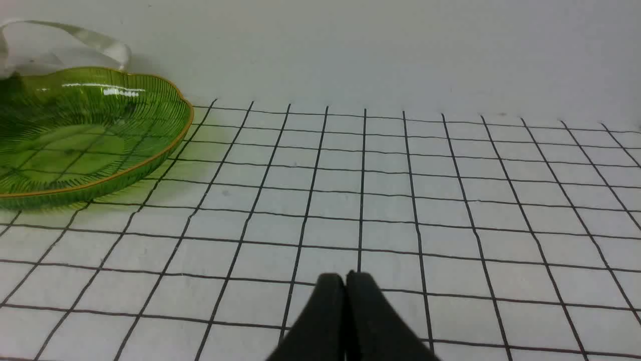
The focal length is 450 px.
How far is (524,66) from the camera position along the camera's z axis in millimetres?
533

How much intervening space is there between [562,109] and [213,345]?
0.493 meters

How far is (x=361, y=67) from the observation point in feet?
1.806

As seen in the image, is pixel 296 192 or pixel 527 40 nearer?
pixel 296 192

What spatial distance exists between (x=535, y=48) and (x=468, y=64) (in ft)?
0.241

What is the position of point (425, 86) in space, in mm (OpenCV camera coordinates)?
(118, -126, 558)

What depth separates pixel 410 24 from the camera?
1.688ft

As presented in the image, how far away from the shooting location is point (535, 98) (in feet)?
1.822

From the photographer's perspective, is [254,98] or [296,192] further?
[254,98]

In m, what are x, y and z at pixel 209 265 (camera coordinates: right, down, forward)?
(-0.089, 0.057, 0.337)

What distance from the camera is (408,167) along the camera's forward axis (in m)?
0.462

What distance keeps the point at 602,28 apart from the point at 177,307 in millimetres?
513

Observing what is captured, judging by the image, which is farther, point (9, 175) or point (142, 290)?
point (9, 175)

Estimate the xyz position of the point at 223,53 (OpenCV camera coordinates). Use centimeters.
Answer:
(-13.0, -16.4, 55.3)

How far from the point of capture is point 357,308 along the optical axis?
0.309 ft

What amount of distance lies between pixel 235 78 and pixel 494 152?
0.323m

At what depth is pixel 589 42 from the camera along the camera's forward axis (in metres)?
0.510

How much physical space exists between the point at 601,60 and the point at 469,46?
0.495 ft

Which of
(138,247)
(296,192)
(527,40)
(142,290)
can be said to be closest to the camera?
(142,290)

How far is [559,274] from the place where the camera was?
33.9 cm

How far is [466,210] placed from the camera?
1.320 feet

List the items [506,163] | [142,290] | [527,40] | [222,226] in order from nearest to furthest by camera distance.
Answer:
[142,290] < [222,226] < [506,163] < [527,40]

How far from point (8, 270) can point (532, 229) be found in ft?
1.331
